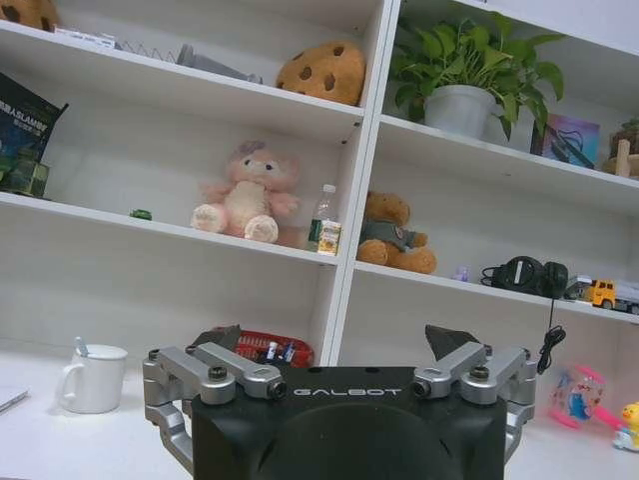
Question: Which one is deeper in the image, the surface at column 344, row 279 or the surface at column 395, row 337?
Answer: My answer is the surface at column 395, row 337.

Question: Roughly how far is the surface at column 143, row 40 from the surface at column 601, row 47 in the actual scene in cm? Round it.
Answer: About 118 centimeters apart.

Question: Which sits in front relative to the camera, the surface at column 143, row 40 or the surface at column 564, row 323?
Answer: It looks like the surface at column 143, row 40 is nearer.

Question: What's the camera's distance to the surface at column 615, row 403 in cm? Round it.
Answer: Somewhere near 120 centimeters.

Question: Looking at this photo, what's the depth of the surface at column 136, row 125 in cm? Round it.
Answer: Looks like 103 centimeters.

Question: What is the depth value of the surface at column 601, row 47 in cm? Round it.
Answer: The depth is 98 centimeters.

